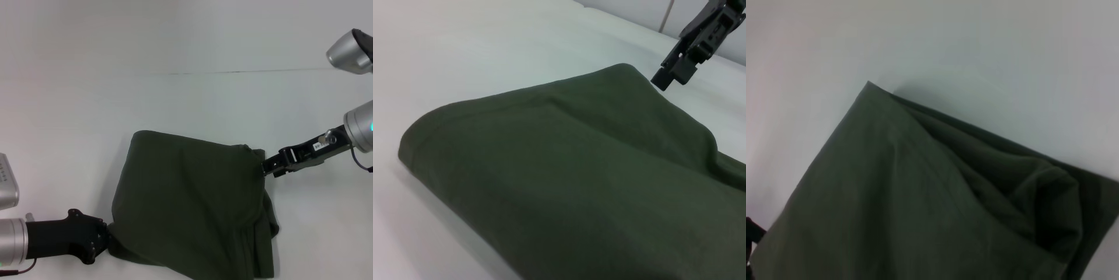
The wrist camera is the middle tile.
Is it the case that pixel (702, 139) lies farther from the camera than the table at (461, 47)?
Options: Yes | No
No
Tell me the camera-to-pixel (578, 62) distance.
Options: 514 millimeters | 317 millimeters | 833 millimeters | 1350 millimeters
514 millimeters
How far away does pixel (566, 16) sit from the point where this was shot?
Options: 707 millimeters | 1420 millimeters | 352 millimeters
707 millimeters
